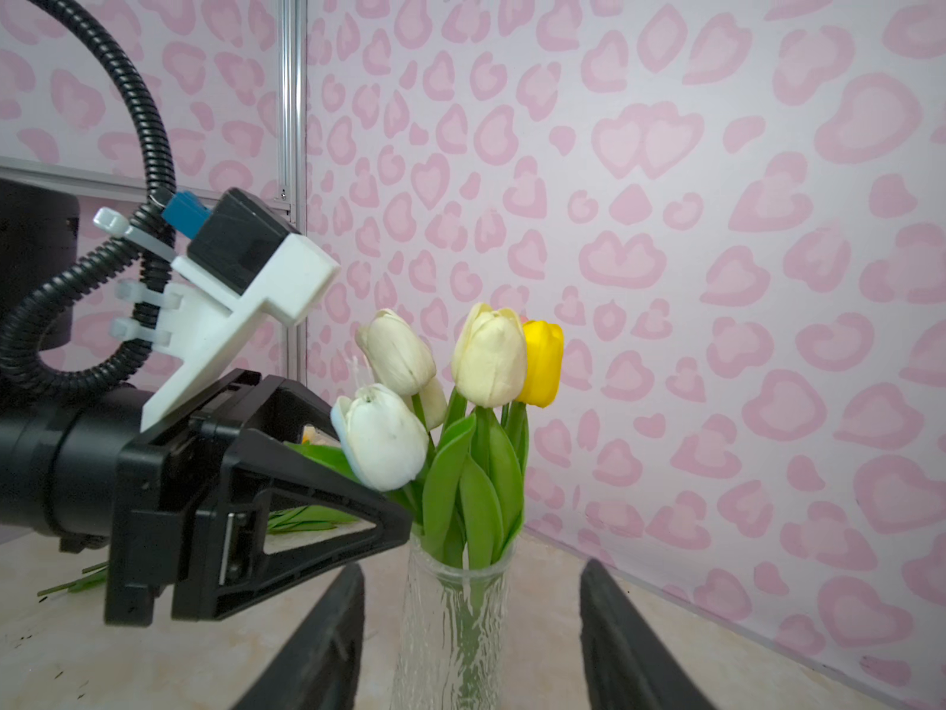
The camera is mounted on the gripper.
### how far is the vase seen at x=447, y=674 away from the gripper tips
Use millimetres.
approx. 188 mm

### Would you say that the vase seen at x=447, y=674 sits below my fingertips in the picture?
yes

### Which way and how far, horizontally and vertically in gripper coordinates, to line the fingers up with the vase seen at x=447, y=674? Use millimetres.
left 12 mm and down 175 mm

